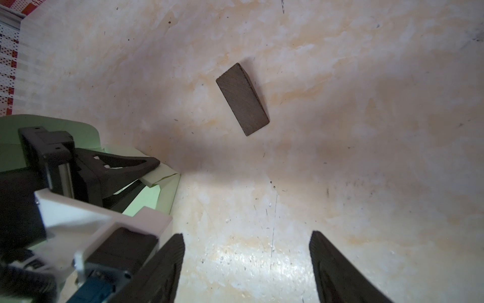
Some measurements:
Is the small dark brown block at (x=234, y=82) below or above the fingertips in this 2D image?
Above.
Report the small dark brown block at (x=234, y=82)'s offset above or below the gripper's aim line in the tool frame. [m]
0.065 m up.
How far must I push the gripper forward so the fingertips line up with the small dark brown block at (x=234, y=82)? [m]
0.121 m.
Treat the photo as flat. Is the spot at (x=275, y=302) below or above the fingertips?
Below.
